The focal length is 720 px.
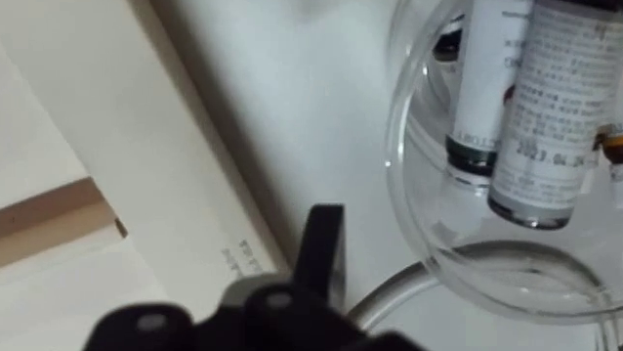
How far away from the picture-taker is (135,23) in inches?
7.84

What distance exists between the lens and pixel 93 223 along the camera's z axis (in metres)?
0.239

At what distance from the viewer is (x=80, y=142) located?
8.47 inches

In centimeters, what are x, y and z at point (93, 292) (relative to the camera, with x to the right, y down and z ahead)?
(-7.7, 4.2, 27.2)

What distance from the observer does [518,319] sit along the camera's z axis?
0.289 meters

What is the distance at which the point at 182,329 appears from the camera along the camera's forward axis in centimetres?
11.0

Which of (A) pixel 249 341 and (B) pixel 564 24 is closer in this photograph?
(A) pixel 249 341

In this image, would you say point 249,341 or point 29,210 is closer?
point 249,341

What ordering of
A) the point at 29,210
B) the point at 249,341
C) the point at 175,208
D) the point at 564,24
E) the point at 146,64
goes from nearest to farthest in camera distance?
the point at 249,341
the point at 564,24
the point at 146,64
the point at 175,208
the point at 29,210

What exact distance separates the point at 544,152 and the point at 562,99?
0.048ft

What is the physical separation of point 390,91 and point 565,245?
0.332ft

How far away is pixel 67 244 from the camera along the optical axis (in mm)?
234

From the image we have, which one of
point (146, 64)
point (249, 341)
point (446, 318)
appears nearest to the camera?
point (249, 341)

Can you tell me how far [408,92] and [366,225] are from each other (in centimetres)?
5.5

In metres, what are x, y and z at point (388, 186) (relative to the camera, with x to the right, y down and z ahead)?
(0.028, 0.004, 0.261)

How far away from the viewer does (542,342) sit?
0.987 feet

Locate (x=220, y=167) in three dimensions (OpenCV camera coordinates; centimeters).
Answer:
(-2.7, -0.2, 22.1)

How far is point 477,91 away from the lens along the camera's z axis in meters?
0.197

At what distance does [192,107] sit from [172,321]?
0.371 ft

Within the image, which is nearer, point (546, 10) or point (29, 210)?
point (546, 10)

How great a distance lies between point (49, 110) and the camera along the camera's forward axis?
0.210 m

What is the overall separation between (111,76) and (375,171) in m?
0.097

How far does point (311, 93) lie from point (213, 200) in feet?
0.161
